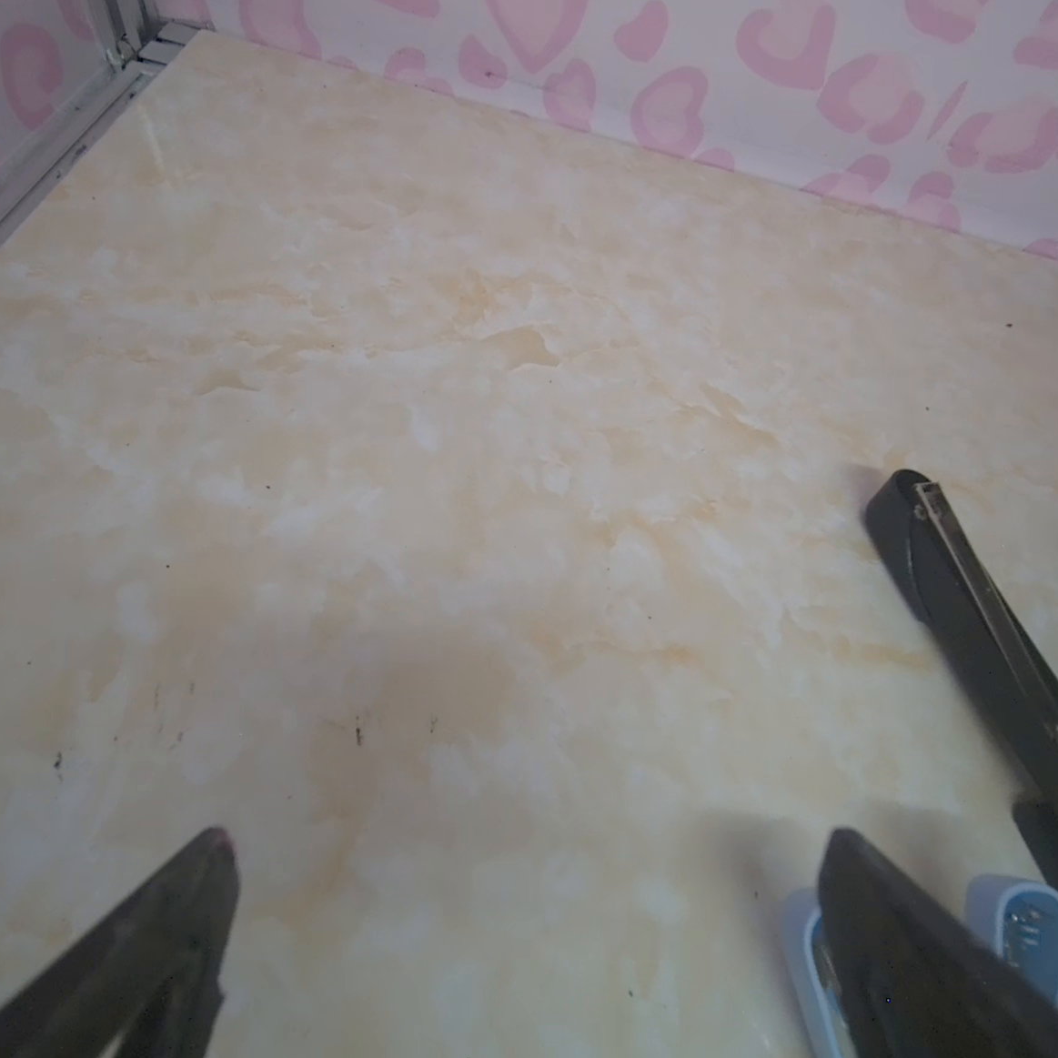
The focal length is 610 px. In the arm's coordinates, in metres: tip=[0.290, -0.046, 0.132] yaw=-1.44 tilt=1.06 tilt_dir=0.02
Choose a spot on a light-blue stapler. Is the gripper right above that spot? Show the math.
Light-blue stapler: at (1025, 925)
Spot straight below the gripper: (445, 909)
Offset right in the picture ~ 0.183 m
Offset up in the picture ~ -0.006 m
Picture right, in the arm's axes = (cos(yaw), sin(yaw)) = (cos(-1.44), sin(-1.44)) = (0.130, -0.991)
Picture up, in the arm's axes = (-sin(yaw), cos(yaw)) = (0.991, 0.130)
Move = offset right * picture right + offset up * picture up = 0.183 * (0.130, -0.991) + (-0.006) * (0.991, 0.130) = (0.018, -0.182) m
Target = tip + move = (0.290, -0.046) + (0.018, -0.182) = (0.308, -0.228) m
Distance to move = sqrt(0.018**2 + (-0.182)**2) = 0.183 m
Lined up (within 0.02 m)? 0.183 >= 0.02, so no
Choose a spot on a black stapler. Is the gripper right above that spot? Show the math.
Black stapler: at (1013, 687)
Spot straight below the gripper: (445, 909)
Offset right in the picture ~ 0.222 m
Offset up in the picture ~ 0.070 m
Picture right, in the arm's axes = (cos(yaw), sin(yaw)) = (cos(-1.44), sin(-1.44)) = (0.130, -0.991)
Picture up, in the arm's axes = (-sin(yaw), cos(yaw)) = (0.991, 0.130)
Move = offset right * picture right + offset up * picture up = 0.222 * (0.130, -0.991) + 0.070 * (0.991, 0.130) = (0.098, -0.211) m
Target = tip + move = (0.290, -0.046) + (0.098, -0.211) = (0.388, -0.257) m
Distance to move = sqrt(0.098**2 + (-0.211)**2) = 0.233 m
Lined up (within 0.02 m)? 0.233 >= 0.02, so no
